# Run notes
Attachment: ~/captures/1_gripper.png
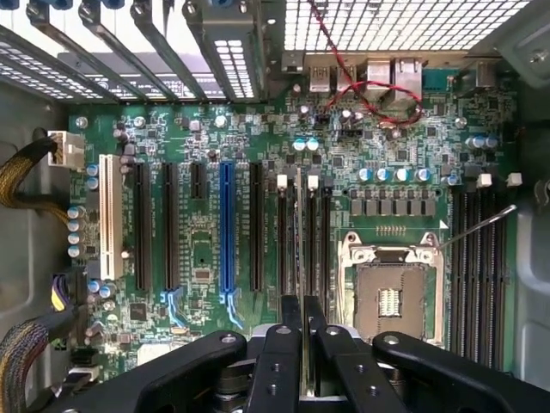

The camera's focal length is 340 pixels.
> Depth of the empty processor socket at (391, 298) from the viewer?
24.3 cm
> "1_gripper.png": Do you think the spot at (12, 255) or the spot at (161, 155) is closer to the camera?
the spot at (12, 255)
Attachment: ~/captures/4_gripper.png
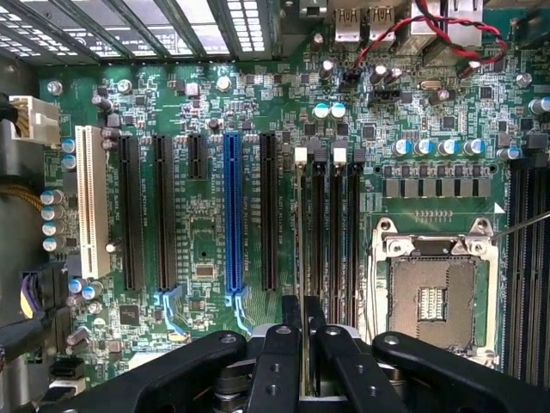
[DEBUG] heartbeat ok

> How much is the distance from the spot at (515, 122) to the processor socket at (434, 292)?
10.9 cm
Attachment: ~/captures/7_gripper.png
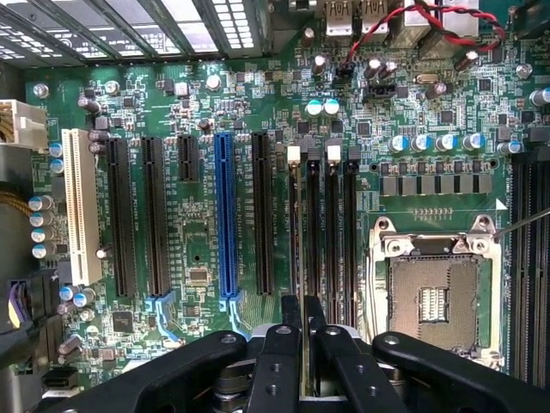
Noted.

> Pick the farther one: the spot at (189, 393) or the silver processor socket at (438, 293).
the silver processor socket at (438, 293)
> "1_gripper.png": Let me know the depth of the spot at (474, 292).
24.0 cm
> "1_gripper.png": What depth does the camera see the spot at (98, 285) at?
23.8 cm
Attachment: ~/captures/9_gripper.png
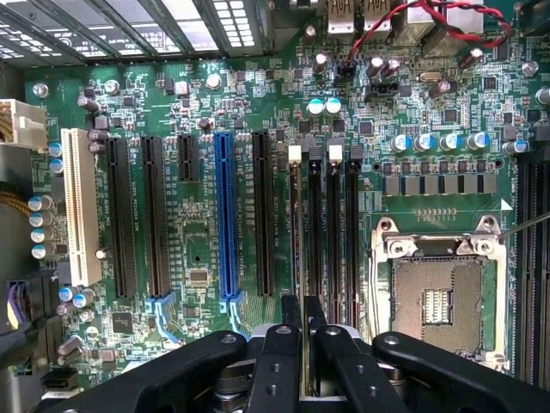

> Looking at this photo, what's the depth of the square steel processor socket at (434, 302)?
18.9 cm
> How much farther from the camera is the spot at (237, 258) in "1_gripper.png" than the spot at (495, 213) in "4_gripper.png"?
4.8 cm
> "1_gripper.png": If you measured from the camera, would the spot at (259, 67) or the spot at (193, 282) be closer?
the spot at (259, 67)
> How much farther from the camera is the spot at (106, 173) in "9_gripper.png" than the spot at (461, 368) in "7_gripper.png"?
10.7 cm
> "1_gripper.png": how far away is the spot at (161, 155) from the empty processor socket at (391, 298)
19.4 cm
